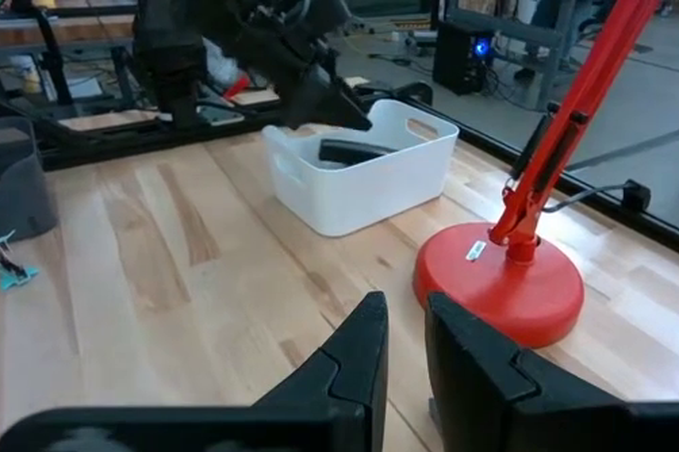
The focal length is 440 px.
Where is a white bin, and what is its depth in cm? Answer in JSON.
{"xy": [342, 198], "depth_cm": 43.3}
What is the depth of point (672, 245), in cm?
46.2
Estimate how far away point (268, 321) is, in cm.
36.2
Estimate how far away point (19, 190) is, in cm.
41.3
